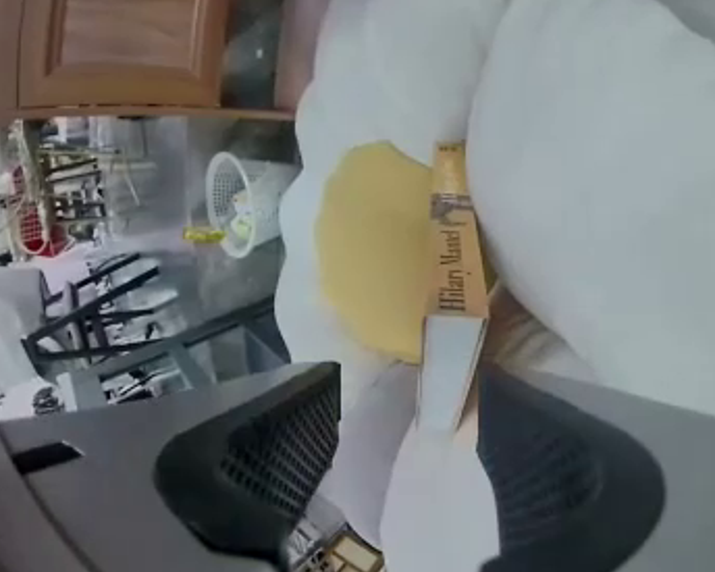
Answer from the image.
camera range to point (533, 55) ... 0.12 m
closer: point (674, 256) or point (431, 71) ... point (674, 256)
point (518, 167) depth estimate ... 0.15 m
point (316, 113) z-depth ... 0.49 m
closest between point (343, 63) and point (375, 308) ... point (343, 63)
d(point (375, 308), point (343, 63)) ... 0.40 m
